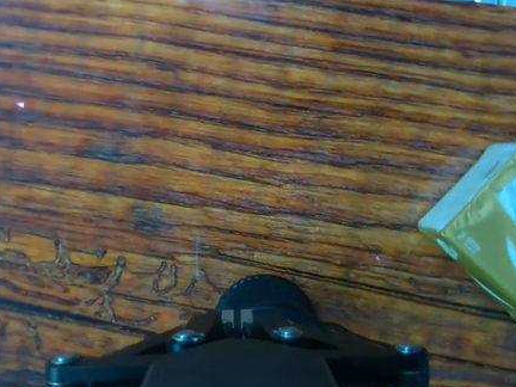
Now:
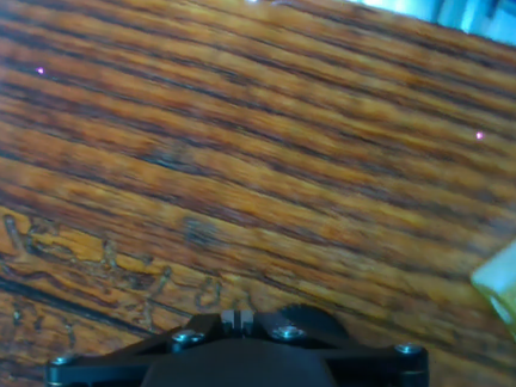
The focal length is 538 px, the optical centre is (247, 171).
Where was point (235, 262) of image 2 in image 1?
[187, 243]
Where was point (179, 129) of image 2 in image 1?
[115, 121]
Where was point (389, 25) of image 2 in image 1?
out of view
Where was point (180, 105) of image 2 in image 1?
[113, 98]
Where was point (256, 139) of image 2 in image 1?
[191, 120]
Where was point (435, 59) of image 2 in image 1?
[352, 19]
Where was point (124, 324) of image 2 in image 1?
[87, 319]
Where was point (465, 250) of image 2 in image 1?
[409, 199]
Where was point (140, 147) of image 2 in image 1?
[78, 145]
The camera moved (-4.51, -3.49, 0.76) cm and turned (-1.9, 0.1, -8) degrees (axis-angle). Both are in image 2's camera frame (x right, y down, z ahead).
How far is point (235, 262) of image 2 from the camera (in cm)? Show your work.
In image 1: (187, 243)
Lens distortion: small
Corrected for the turn = (187, 243) rotated by (1.9, -0.1, 8) degrees = (178, 216)
Shift in x = 178 − 235 = -57 px
Pixels from centre = 178 − 247 = -69 px
Depth = (focal length × move right − pixels from centre × move ahead) / shift = (538 × (-4.51) − (-69) × 0.76) / (-57) = (-2426.38 − (-52.44)) / (-57) = -2373.94 / (-57) = 41.6 cm
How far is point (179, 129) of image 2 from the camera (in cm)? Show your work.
In image 1: (115, 121)
Lens distortion: small
Corrected for the turn = (115, 121) rotated by (1.9, -0.1, 8) degrees = (123, 85)
Shift in x = 123 − 179 = -56 px
Pixels from centre = 123 − 247 = -124 px
Depth = (focal length × move right − pixels from centre × move ahead) / shift = (538 × (-4.51) − (-124) × 0.76) / (-56) = (-2426.38 − (-94.24)) / (-56) = -2332.14 / (-56) = 41.6 cm
